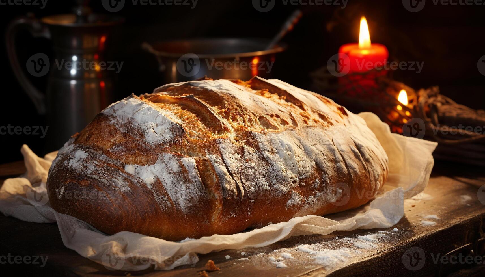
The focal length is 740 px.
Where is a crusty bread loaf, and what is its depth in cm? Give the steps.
Position in the image: (215, 159)
Edge pixels: (50, 174), (379, 147)
Size in pixels = sqrt((379 - 50)^2 + (174 - 147)^2) = 330 px
Actual size: about 32.1 cm
Distance = focal length * actual size / size in pixels = 740 * 32.1 / 330 = 72.0 cm
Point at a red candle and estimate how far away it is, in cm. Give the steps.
Position in the image: (362, 61)
Edge pixels: (357, 91), (364, 17)
Size in pixels = sqrt((364 - 357)^2 + (91 - 17)^2) = 74 px
Actual size: about 9.9 cm
Distance = focal length * actual size / size in pixels = 740 * 9.9 / 74 = 99.0 cm
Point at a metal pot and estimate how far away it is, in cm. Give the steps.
Position in the image: (214, 58)
Edge pixels: (144, 49), (285, 49)
Size in pixels = 285 - 144 = 141 px
Actual size: about 17.6 cm
Distance = focal length * actual size / size in pixels = 740 * 17.6 / 141 = 92.4 cm
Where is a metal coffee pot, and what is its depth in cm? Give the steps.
Position in the image: (67, 69)
Edge pixels: (59, 146), (80, 1)
Size in pixels = sqrt((80 - 59)^2 + (146 - 1)^2) = 147 px
Actual size: about 18.8 cm
Distance = focal length * actual size / size in pixels = 740 * 18.8 / 147 = 94.6 cm
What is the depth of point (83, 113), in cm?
94.6
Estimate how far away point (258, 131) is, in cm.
73.1
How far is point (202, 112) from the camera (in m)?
0.740
